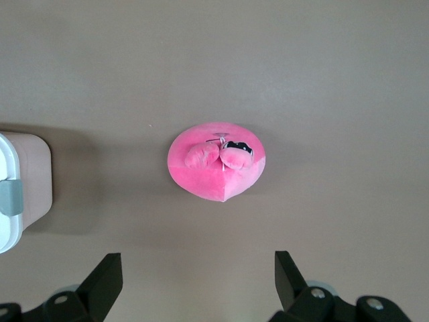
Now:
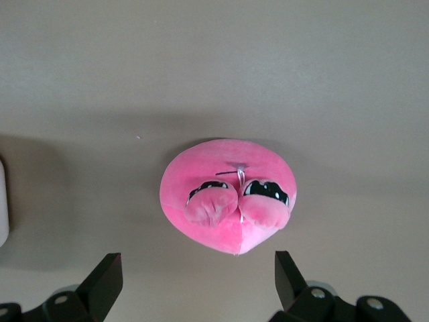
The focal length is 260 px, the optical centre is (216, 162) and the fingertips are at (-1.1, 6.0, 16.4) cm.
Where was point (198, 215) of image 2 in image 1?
[193, 160]
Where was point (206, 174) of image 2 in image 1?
[199, 141]
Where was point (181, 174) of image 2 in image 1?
[182, 143]
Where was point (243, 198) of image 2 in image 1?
[222, 150]
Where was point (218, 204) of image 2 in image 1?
[206, 150]
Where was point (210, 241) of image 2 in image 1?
[203, 190]
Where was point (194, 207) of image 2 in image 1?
[191, 155]
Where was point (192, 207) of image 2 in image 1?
[190, 156]
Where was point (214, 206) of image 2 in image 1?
[203, 152]
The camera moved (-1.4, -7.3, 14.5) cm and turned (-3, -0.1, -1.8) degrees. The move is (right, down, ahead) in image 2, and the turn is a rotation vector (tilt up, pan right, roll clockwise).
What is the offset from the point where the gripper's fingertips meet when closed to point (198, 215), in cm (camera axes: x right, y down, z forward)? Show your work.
Same point in image 1: (193, 160)
Lens distortion: small
Corrected for the turn = (193, 160) rotated by (3, 0.1, 1.8) degrees = (194, 146)
Disparity in y = 146 − 215 = -69 px
Pixels from centre = 146 − 162 = -16 px
Depth = (focal length × move down − pixels from centre × move ahead) / disparity = (260 × (-7.3) − (-16) × 14.5) / (-69) = (-1898 − (-232)) / (-69) = -1666 / (-69) = 24.1 cm
Right of the camera = (x − centre x) × depth / focal length = (198 − 216) × 24.1 / 260 = -1.7 cm
Down from the camera = (y − centre y) × depth / focal length = (215 − 162) × 24.1 / 260 = 4.9 cm
From the fingertips = (right, down, depth) − fingertips = (-1.7, 4.9, 24.1) − (-1.1, 6.0, 16.4) = (-0.6, -1.1, 7.7) cm
Is that point where the fingertips would close? no
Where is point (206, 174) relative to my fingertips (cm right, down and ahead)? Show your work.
Same point in image 1: (199, 141)
Lens distortion: small
Corrected for the turn = (199, 141) rotated by (3, 0.1, 1.8) degrees = (200, 127)
Disparity in y = 127 − 174 = -47 px
Pixels from centre = 127 − 162 = -35 px
Depth = (focal length × move down − pixels from centre × move ahead) / disparity = (260 × (-7.3) − (-35) × 14.5) / (-47) = (-1898 − (-507.5)) / (-47) = -1390.5 / (-47) = 29.6 cm
Right of the camera = (x − centre x) × depth / focal length = (206 − 216) × 29.6 / 260 = -1.1 cm
Down from the camera = (y − centre y) × depth / focal length = (174 − 162) × 29.6 / 260 = 1.4 cm
From the fingertips = (right, down, depth) − fingertips = (-1.1, 1.4, 29.6) − (-1.1, 6.0, 16.4) = (0.0, -4.6, 13.2) cm
Is that point where the fingertips would close? no
